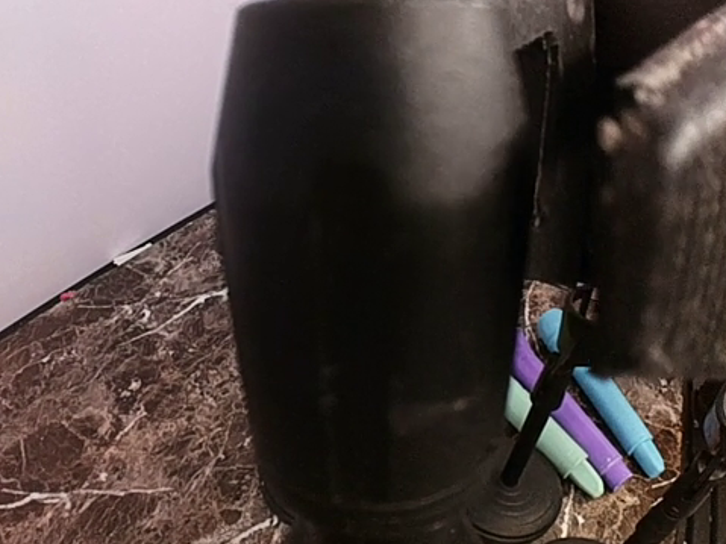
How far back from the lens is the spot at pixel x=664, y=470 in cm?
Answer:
45.2
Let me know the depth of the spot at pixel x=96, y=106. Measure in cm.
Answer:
53.0
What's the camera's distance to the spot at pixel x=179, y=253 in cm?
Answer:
66.2
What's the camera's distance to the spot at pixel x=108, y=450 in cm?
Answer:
40.9
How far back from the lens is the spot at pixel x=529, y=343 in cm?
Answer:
60.1
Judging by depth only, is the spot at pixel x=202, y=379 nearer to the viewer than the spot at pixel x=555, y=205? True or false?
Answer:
false
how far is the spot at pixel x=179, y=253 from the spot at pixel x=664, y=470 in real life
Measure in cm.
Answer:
63.7
